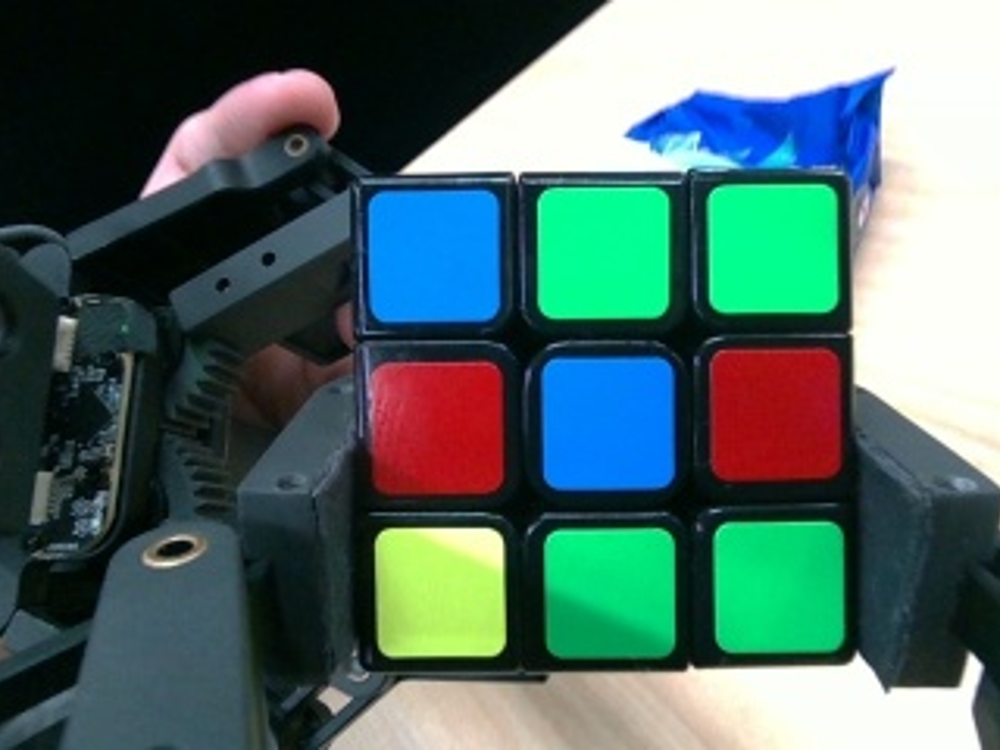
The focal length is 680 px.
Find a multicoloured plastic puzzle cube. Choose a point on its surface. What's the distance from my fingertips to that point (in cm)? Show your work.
Where the fingertips would meet: pixel (582, 414), depth ≈ 11.2 cm
Multicoloured plastic puzzle cube: pixel (607, 351), depth ≈ 7.9 cm
Ahead = object depth − fingertip depth = 7.9 − 11.2 = -3.3 cm
Right of the fingertips ≈ 0.0 cm
Down from the fingertips ≈ -0.9 cm
Total distance = √(ahead² + right² + down²) = √((-3.3)² + 0.0² + (-0.9)²) = 3.4 cm
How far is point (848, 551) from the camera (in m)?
0.081
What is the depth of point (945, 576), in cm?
7.0
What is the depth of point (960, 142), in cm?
29.0
